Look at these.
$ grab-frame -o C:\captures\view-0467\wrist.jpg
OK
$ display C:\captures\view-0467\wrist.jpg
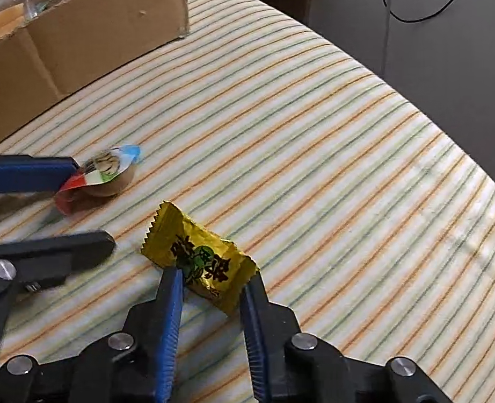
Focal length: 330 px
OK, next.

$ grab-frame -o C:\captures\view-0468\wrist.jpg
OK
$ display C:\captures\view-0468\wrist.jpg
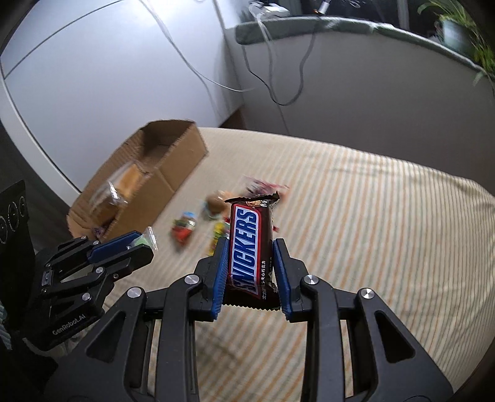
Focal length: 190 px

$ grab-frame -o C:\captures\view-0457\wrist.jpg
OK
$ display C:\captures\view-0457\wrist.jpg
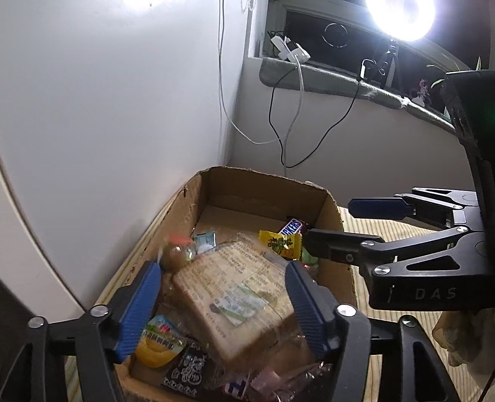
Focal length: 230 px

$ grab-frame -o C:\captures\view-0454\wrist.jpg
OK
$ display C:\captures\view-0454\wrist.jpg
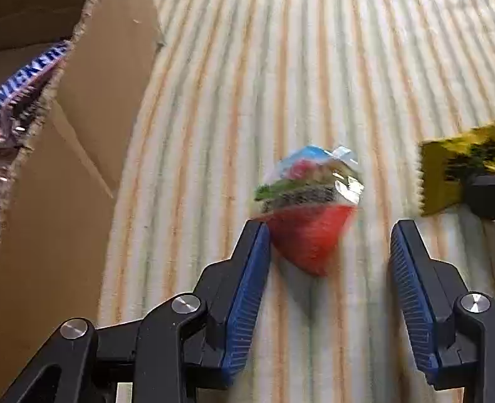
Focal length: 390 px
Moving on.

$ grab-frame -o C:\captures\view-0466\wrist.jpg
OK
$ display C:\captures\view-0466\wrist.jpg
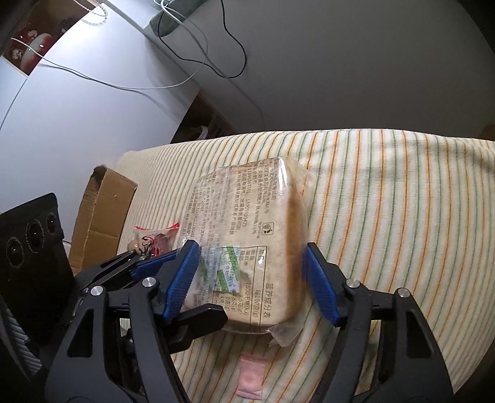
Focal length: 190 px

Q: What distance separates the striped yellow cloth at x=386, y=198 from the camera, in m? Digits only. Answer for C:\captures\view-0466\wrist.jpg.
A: 0.095
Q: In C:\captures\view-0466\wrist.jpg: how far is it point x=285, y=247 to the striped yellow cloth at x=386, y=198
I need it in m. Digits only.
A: 0.072
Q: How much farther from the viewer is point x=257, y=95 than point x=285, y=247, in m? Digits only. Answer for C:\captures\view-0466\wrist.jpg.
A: 0.446
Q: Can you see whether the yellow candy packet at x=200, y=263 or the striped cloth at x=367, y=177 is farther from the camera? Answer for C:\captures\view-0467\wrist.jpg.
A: striped cloth
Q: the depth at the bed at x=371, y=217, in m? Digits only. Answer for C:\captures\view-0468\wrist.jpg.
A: 0.188
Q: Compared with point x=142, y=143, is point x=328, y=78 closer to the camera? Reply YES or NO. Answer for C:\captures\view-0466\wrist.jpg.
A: YES
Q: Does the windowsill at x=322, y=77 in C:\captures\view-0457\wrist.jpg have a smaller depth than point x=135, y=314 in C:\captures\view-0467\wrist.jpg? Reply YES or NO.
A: NO
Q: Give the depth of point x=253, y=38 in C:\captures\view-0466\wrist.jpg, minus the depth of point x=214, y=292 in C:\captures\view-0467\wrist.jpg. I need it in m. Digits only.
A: 0.219
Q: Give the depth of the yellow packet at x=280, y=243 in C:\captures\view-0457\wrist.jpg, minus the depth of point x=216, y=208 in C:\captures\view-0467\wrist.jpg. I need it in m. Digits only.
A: 0.098
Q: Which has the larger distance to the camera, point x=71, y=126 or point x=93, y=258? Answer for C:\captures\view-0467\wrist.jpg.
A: point x=71, y=126
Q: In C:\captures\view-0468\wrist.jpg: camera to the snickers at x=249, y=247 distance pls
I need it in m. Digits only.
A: 0.111
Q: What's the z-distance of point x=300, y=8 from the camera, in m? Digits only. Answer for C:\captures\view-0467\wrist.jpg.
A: 0.591
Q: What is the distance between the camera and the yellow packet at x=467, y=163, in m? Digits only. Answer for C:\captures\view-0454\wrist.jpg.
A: 0.121
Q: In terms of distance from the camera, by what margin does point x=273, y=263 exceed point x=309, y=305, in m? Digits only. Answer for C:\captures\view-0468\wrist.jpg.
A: 0.039
